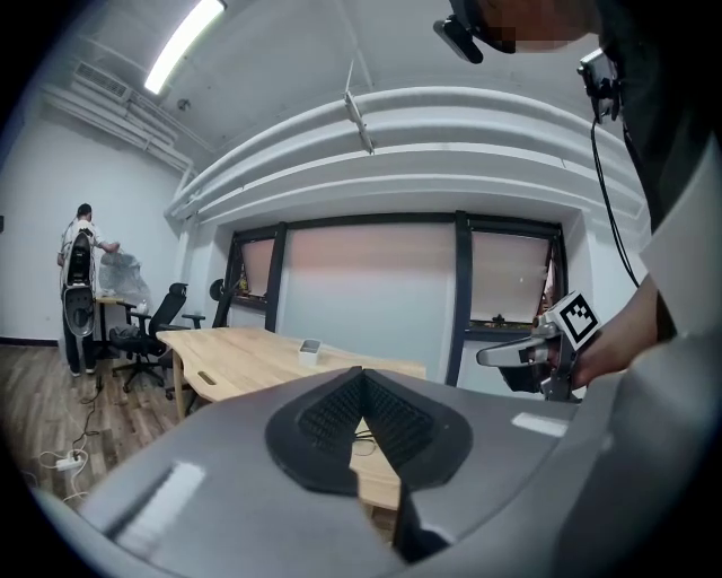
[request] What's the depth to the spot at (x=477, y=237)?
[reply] Approximately 121 cm
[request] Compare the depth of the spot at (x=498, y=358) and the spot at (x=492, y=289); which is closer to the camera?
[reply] The spot at (x=498, y=358)
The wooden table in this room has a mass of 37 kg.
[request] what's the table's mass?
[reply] The table's mass is 37 kg.
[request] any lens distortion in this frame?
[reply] Yes, strong fisheye distortion
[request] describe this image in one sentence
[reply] A fisheye view past gripper jaws of a white room with a wooden table by the windows, a person at the far left near a black office chair, and someone close on the right with a gripper device bearing a black-and-white marker.
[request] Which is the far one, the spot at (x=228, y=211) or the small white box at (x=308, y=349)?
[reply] The spot at (x=228, y=211)
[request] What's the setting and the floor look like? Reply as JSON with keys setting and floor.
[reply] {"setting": "indoor office or workroom", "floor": "wood-look planks"}
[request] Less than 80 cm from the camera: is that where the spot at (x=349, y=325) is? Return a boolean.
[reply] False
